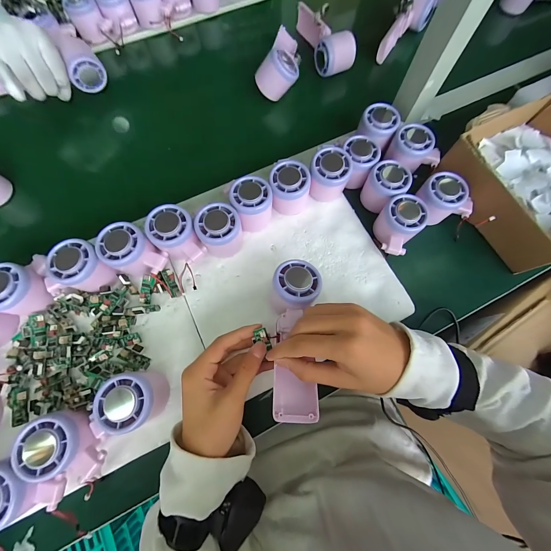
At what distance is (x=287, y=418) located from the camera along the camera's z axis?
0.237 meters

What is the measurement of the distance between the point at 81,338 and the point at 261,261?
0.240 meters

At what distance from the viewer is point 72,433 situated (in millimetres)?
250

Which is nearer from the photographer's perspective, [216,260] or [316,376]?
[316,376]

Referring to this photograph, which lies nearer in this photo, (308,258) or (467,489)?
(308,258)

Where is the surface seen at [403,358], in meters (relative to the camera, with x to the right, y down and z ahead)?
(0.115, 0.075, 0.233)

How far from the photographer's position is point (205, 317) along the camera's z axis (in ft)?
1.107

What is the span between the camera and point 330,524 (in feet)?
0.887

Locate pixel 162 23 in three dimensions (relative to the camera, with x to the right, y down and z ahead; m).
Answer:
(-0.218, -0.484, 0.495)

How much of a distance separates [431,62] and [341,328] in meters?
0.376

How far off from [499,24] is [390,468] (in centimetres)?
87.6

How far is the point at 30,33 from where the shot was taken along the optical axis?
361 millimetres

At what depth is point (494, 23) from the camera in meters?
0.549

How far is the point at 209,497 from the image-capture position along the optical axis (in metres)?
0.229

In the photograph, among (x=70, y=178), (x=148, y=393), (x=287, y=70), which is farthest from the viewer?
(x=70, y=178)

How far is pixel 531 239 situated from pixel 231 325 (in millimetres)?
394

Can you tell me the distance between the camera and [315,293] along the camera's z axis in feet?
0.943

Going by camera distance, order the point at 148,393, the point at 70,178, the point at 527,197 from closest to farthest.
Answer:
the point at 148,393 < the point at 527,197 < the point at 70,178

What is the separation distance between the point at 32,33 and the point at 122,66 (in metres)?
0.197

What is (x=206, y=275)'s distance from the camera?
13.92 inches

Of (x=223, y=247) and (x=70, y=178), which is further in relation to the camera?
(x=70, y=178)

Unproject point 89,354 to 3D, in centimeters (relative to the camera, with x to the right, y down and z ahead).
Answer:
(-22.3, 9.5, 30.8)

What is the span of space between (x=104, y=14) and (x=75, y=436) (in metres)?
0.683
